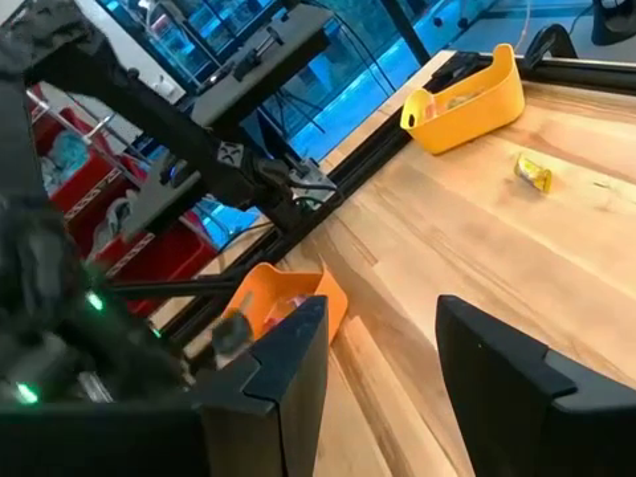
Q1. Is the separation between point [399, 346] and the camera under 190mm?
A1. No

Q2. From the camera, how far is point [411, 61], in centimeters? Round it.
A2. ~311cm

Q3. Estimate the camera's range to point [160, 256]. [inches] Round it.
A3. ~92in

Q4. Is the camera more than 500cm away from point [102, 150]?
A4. No

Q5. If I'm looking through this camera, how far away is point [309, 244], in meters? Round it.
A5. ~0.65m

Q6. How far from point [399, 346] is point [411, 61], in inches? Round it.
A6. ~122in

